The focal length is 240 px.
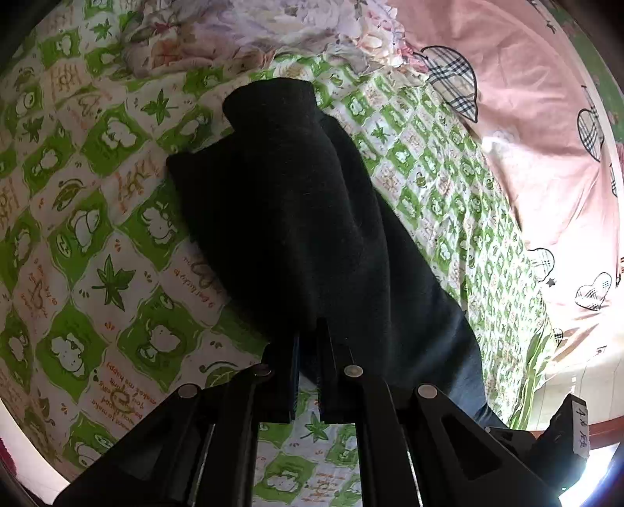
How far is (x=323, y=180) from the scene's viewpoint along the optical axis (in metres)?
0.12

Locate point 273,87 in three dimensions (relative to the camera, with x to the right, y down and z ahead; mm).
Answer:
(-19, -101, 112)

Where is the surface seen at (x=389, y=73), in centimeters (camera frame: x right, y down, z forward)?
(13.0, -29.7, 27.7)

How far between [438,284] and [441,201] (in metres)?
0.14

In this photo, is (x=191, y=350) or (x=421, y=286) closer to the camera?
(x=191, y=350)

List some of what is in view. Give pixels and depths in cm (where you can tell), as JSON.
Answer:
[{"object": "dark folded fabric pants", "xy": [312, 218], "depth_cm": 12.2}, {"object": "green-and-white cartoon-print bedsheet", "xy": [98, 242]}]

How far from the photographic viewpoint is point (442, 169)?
29.3 centimetres

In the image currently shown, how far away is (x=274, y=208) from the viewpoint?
114mm

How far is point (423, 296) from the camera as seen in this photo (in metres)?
0.19

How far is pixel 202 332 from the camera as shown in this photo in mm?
121

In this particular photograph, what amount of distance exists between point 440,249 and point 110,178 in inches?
12.97

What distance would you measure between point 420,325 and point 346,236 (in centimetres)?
11.9

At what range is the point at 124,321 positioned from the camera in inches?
3.87

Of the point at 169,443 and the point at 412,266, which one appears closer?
the point at 169,443

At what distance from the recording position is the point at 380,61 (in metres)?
0.27

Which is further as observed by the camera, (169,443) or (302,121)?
(302,121)

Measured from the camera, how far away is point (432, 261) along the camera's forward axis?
256mm

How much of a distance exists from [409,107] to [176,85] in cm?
31.6
